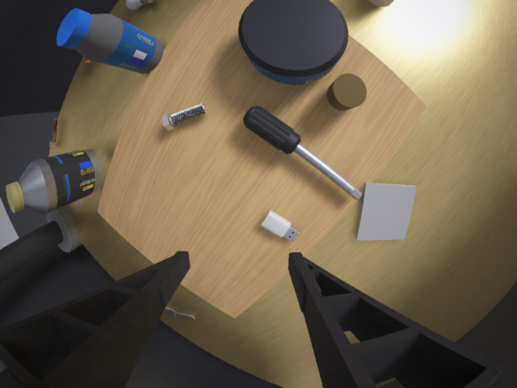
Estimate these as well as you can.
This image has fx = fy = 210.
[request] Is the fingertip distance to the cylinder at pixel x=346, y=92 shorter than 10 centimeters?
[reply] No.
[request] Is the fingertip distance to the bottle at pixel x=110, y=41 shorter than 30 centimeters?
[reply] Yes.
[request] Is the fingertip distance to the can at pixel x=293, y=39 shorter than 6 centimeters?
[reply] No.
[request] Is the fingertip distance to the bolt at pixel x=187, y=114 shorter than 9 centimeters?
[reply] No.
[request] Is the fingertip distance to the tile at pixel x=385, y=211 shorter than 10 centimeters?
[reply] No.
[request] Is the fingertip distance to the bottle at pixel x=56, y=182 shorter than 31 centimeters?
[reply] Yes.
